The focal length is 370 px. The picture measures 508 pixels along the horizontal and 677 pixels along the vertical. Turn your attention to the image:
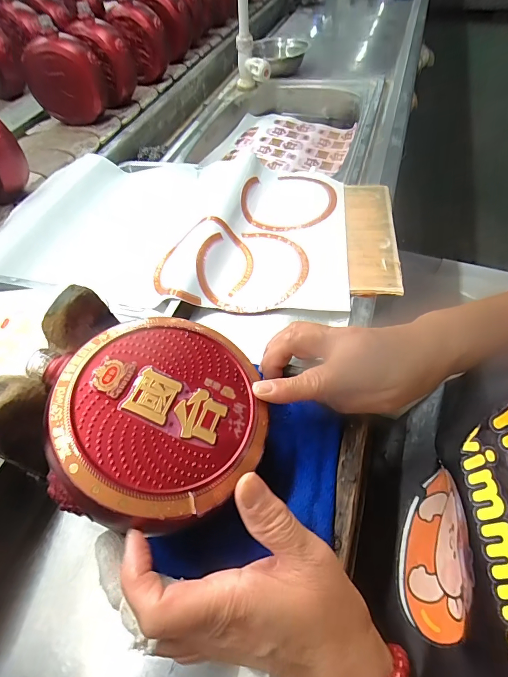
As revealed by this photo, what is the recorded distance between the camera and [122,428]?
21.4 cm

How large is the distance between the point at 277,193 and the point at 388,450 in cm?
41.9

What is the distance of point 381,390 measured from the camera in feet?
0.86

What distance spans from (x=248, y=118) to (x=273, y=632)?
3.181ft

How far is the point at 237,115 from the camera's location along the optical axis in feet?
2.89

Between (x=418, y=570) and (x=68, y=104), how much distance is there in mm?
901

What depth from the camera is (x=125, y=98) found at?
2.554ft

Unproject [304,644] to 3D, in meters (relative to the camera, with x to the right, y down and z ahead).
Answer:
(0.024, 0.146, 0.178)

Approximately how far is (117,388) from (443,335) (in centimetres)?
23.6

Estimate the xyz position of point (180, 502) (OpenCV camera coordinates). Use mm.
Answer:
(-40, 89, 202)

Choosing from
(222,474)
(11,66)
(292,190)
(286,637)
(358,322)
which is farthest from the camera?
(11,66)

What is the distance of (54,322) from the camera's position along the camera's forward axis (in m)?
0.26

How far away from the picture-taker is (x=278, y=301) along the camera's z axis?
0.43 meters

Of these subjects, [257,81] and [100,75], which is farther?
[257,81]

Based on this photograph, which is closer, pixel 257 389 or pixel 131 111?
pixel 257 389

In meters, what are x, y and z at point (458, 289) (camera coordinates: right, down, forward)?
(0.551, -0.131, 1.000)

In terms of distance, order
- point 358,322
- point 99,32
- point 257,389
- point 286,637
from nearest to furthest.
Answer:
1. point 286,637
2. point 257,389
3. point 358,322
4. point 99,32

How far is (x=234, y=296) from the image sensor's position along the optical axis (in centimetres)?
44.0

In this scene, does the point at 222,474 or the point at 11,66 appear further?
the point at 11,66

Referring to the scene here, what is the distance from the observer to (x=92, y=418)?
8.38 inches

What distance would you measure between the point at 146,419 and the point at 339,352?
0.14 metres

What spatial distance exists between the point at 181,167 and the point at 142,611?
598 mm

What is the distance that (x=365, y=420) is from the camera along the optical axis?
285mm
